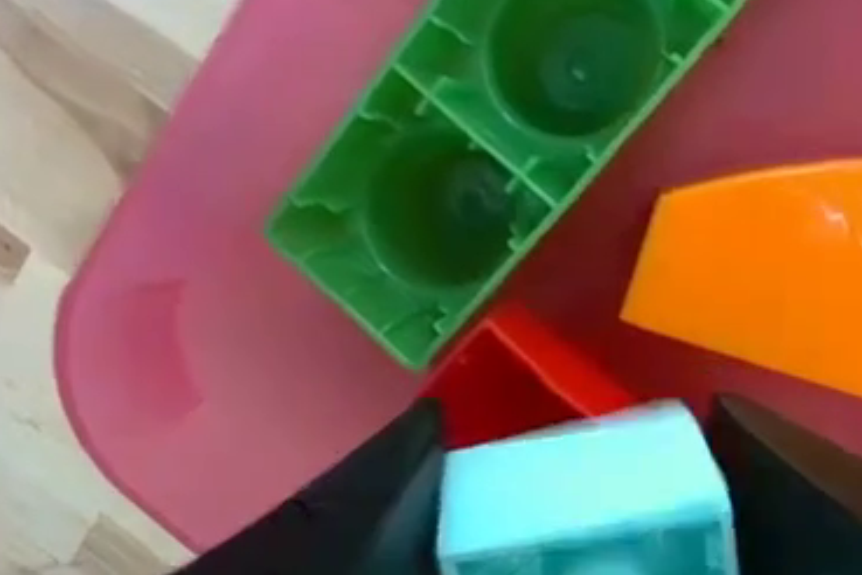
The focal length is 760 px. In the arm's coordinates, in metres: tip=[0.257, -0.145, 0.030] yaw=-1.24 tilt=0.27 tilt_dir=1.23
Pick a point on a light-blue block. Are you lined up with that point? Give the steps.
Light-blue block: pixel (585, 531)
Where the gripper would land: (595, 439)
Offset right in the image ≈ 0.002 m
Offset up in the image ≈ 0.000 m
Image right, in the arm's axes = (cos(yaw), sin(yaw)) = (cos(-1.24), sin(-1.24)) = (0.325, -0.946)
Image up, in the arm's axes = (-sin(yaw), cos(yaw)) = (0.946, 0.325)
Move = offset right × image right + offset up × image up = 0.002 × (0.325, -0.946) + 0.000 × (0.946, 0.325) = (0.001, -0.002) m
Target = tip + move = (0.257, -0.145) + (0.001, -0.002) = (0.258, -0.147) m
Distance to move = √(0.001² + (-0.002)²) = 0.002 m
Lined up (within 0.02 m)? 0.002 < 0.02, so yes
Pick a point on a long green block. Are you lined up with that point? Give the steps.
Long green block: pixel (445, 127)
Where the gripper would land: (595, 439)
Offset right in the image ≈ -0.026 m
Offset up in the image ≈ 0.045 m
Image right, in the arm's axes = (cos(yaw), sin(yaw)) = (cos(-1.24), sin(-1.24)) = (0.325, -0.946)
Image up, in the arm's axes = (-sin(yaw), cos(yaw)) = (0.946, 0.325)
Move = offset right × image right + offset up × image up = -0.026 × (0.325, -0.946) + 0.045 × (0.946, 0.325) = (0.034, 0.039) m
Target = tip + move = (0.257, -0.145) + (0.034, 0.039) = (0.291, -0.106) m
Distance to move = √(0.034² + 0.039²) = 0.052 m
Lined up (within 0.02 m)? 0.052 ≥ 0.02, so no
